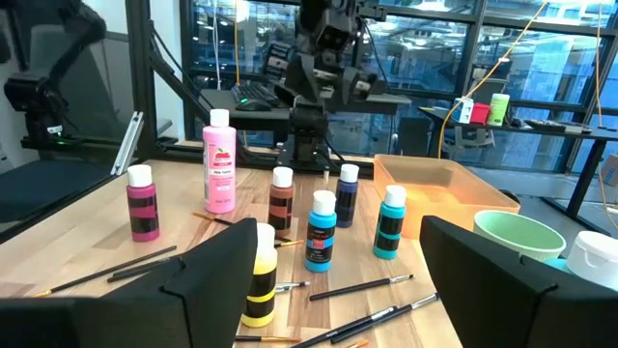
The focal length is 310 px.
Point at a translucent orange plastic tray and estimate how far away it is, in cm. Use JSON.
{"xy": [449, 193], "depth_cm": 68.8}
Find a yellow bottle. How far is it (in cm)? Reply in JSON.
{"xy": [258, 313], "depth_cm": 29.7}
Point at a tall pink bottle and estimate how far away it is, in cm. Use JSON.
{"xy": [219, 133], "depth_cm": 46.8}
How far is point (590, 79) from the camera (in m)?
3.453
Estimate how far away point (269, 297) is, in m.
0.297
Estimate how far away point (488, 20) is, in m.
3.390
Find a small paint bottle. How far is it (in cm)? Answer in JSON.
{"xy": [393, 204], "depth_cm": 41.2}
